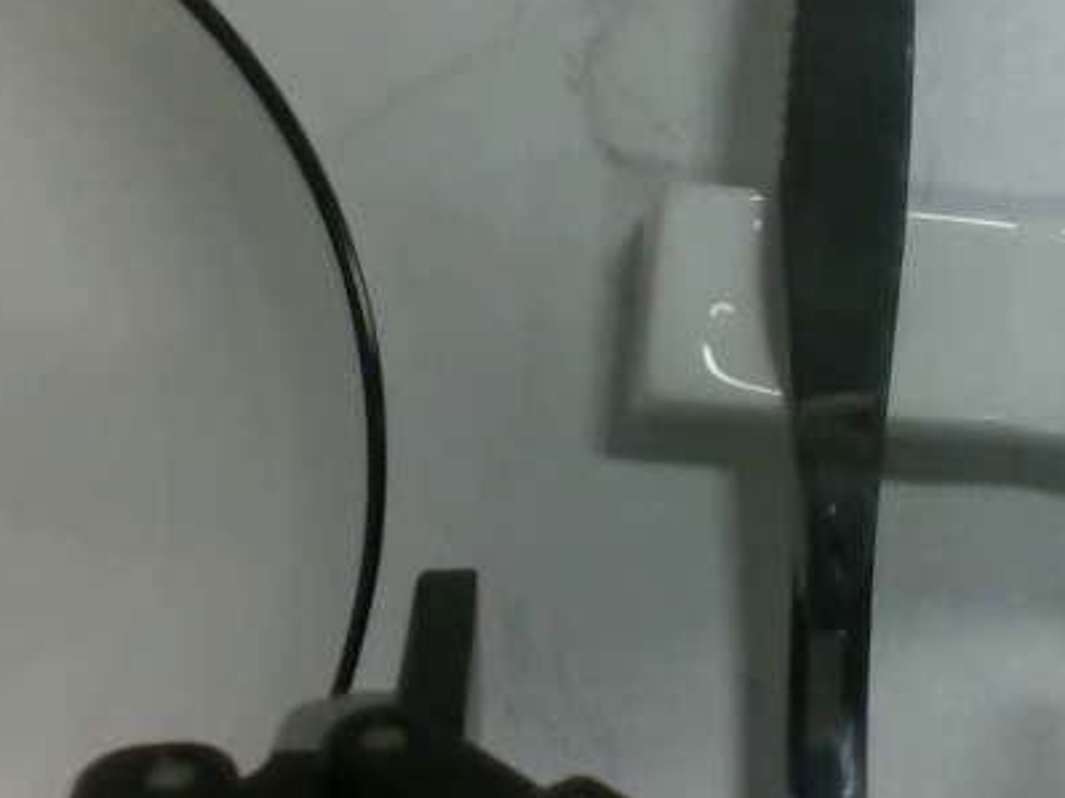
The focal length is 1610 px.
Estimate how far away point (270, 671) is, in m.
0.214
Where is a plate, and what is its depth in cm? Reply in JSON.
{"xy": [44, 425], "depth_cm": 22.2}
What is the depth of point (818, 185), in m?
0.213
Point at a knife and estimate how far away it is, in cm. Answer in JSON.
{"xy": [852, 52], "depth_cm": 21.6}
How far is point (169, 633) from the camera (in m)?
0.216
